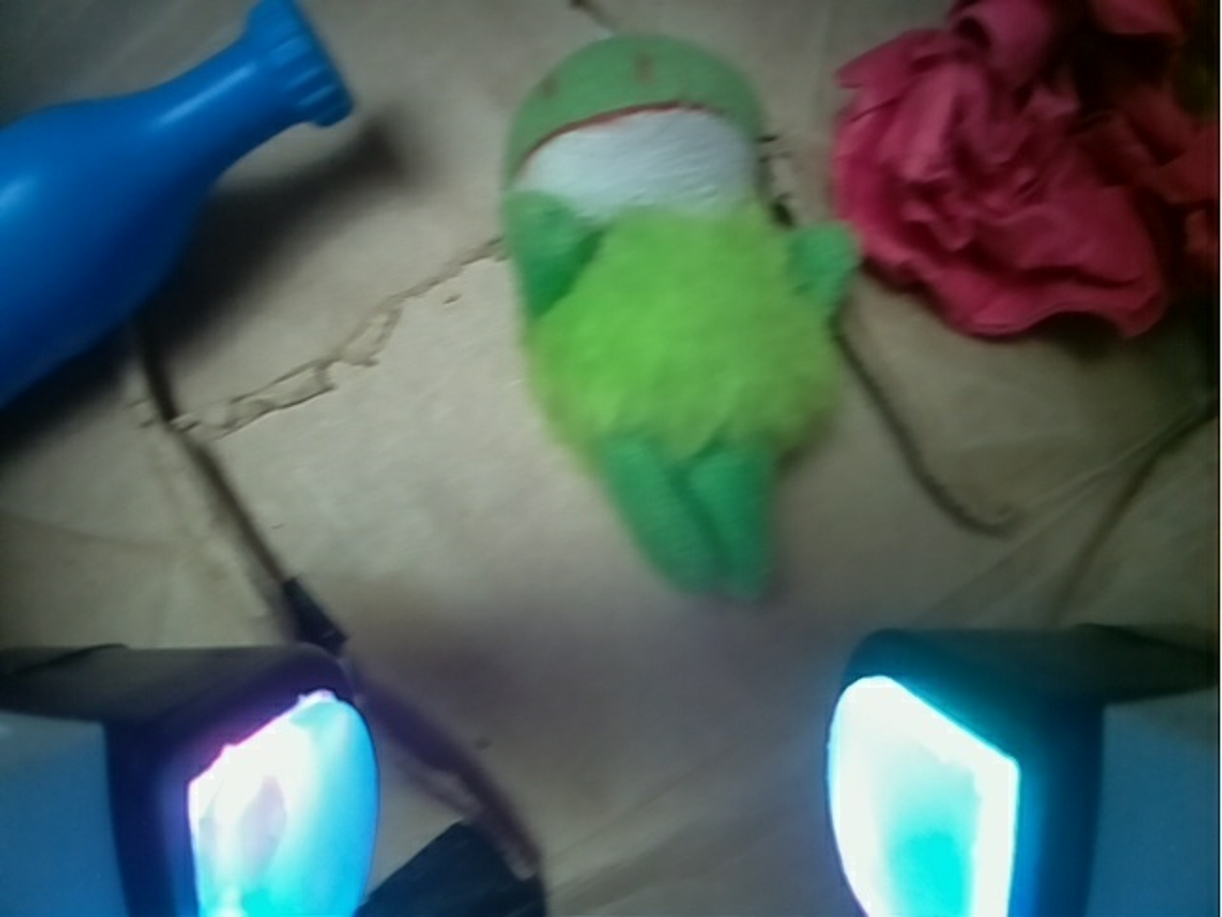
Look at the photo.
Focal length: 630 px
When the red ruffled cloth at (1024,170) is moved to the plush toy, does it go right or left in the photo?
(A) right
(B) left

B

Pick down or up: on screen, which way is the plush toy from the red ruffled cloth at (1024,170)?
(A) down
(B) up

A

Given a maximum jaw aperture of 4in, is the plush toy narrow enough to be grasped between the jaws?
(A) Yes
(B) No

A

